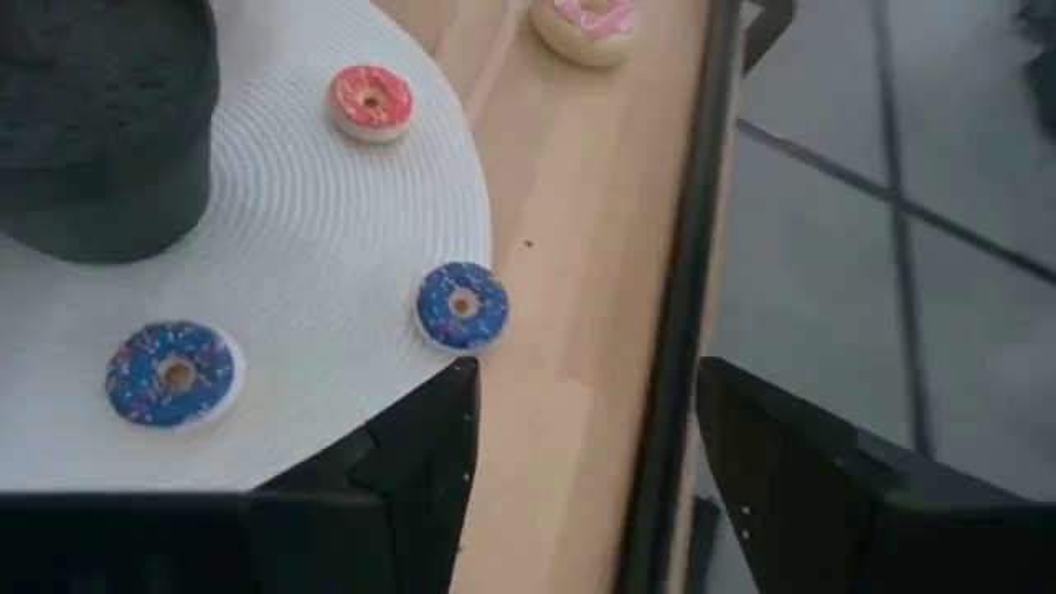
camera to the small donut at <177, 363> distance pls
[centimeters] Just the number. 22.1
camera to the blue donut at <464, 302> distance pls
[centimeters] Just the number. 27.4
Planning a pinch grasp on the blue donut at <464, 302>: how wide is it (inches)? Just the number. 1.9
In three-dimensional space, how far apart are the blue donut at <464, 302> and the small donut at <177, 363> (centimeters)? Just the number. 12.8
